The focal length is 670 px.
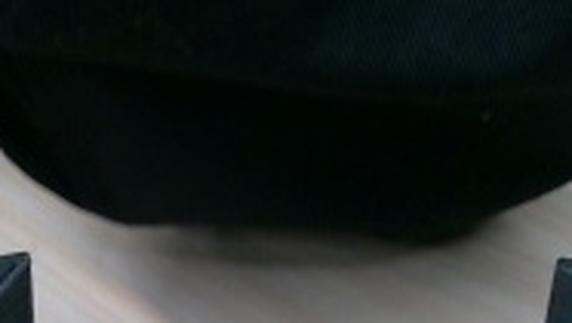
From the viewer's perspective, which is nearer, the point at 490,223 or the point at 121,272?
the point at 121,272

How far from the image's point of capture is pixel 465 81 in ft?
0.446

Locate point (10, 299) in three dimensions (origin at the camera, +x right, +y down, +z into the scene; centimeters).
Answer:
(-3.6, 1.8, 8.2)

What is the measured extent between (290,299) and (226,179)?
51 mm

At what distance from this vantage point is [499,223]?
22.4cm

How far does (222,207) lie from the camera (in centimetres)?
16.8

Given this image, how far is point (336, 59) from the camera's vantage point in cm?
13.1

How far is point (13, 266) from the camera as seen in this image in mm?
86

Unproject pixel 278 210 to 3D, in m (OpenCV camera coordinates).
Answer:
(-0.002, 0.013, 0.170)

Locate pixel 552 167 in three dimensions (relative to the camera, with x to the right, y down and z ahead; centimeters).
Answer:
(6.6, 0.2, 17.5)

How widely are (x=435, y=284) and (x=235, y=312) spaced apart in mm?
60

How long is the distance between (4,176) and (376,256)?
5.27 inches

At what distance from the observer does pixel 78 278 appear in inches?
7.65

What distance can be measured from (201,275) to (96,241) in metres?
0.038

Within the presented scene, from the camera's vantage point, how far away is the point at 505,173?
0.571 feet

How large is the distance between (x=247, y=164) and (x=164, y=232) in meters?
0.067

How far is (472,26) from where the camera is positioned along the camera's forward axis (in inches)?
5.23

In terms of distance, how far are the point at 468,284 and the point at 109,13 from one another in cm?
13.4

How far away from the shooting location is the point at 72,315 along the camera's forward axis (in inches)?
7.18
